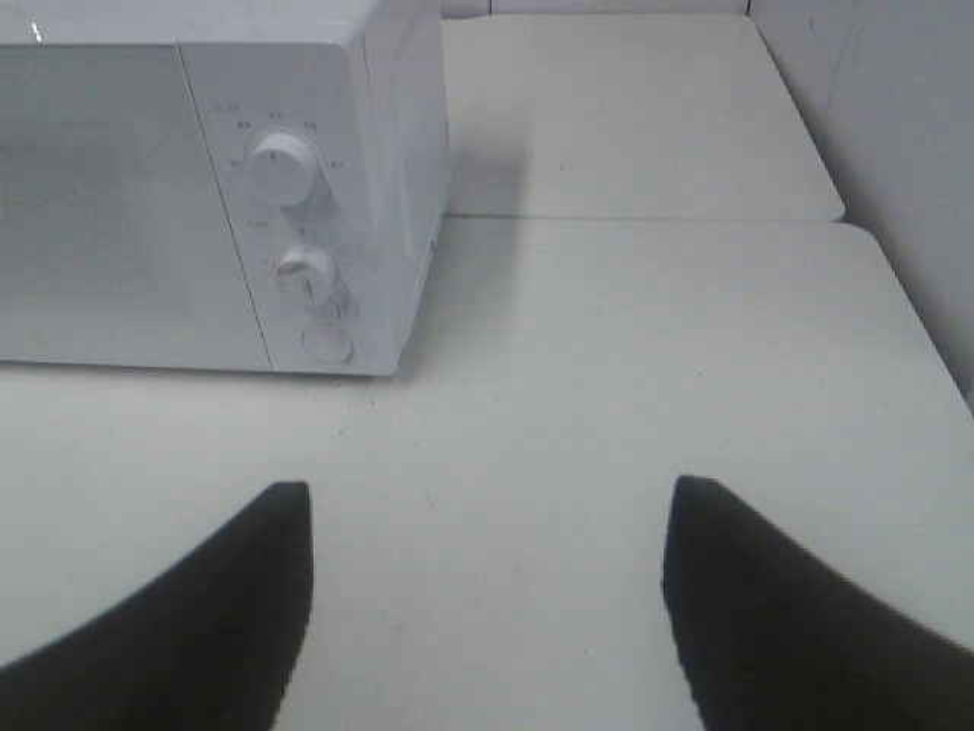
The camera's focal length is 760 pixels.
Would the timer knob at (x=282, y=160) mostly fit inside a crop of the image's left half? yes
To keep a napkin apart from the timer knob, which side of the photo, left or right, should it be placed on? right
